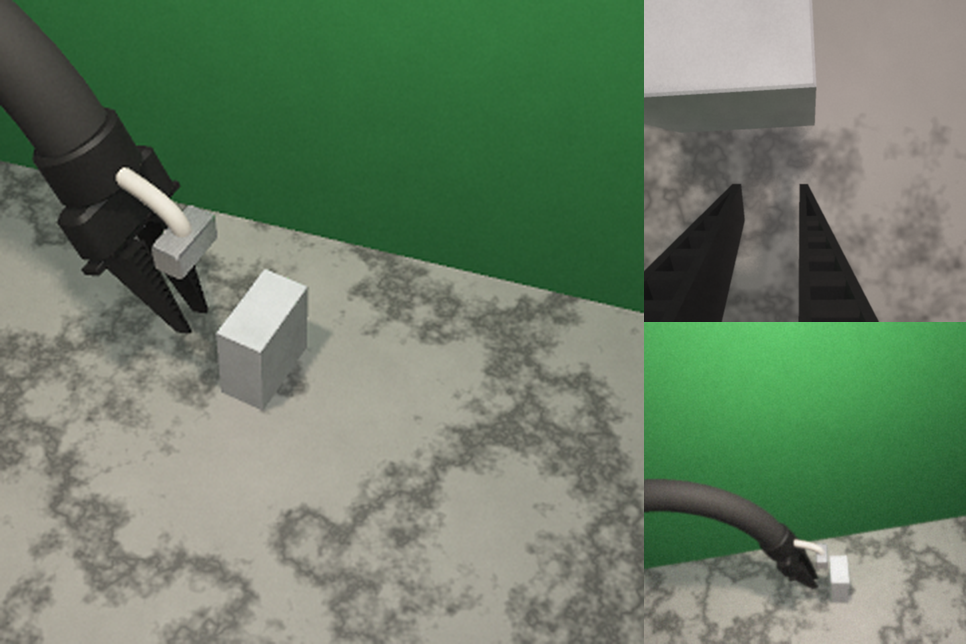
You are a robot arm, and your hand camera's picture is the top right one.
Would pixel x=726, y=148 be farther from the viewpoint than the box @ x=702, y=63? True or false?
True.
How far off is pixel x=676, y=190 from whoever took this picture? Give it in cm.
15.1
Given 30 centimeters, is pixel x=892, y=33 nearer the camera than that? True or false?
True.
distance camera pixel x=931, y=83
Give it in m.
0.147
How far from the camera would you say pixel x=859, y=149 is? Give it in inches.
5.8
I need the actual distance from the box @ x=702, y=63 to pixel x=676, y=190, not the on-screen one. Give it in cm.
9.8
